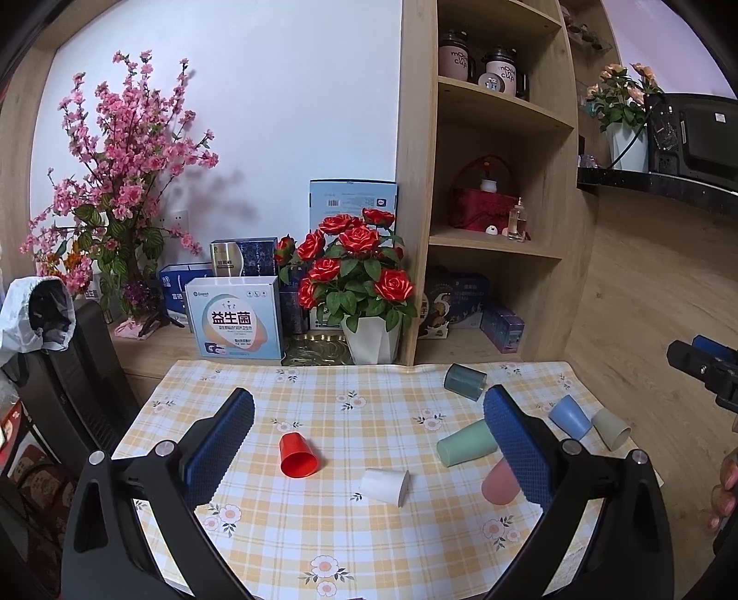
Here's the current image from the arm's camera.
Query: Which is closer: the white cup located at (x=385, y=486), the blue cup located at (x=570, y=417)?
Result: the white cup
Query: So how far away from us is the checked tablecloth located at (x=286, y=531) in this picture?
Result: roughly 31.8 cm
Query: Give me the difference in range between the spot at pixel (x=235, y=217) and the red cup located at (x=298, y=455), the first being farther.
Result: roughly 44.8 cm
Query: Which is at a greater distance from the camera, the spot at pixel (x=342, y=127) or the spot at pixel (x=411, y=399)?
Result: the spot at pixel (x=342, y=127)
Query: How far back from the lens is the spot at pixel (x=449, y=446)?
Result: roughly 44.3 cm
